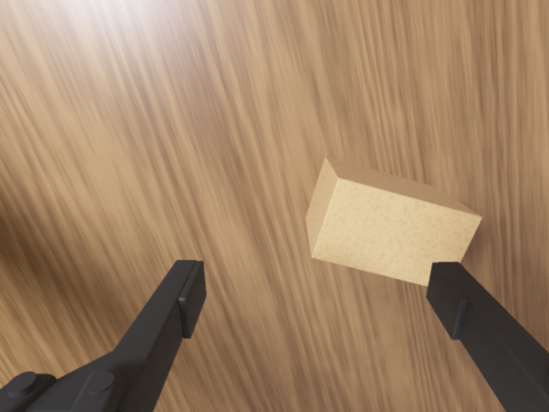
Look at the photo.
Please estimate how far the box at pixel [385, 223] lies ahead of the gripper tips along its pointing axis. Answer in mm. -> approximately 86 millimeters
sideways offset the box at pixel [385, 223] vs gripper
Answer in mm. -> right: 49 millimeters
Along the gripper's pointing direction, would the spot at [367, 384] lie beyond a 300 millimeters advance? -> nope
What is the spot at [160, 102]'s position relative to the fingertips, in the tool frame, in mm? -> left: 105 millimeters; up: 45 millimeters; forward: 157 millimeters
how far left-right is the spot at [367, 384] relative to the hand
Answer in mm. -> right: 69 millimeters
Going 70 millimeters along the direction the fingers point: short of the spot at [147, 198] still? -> yep
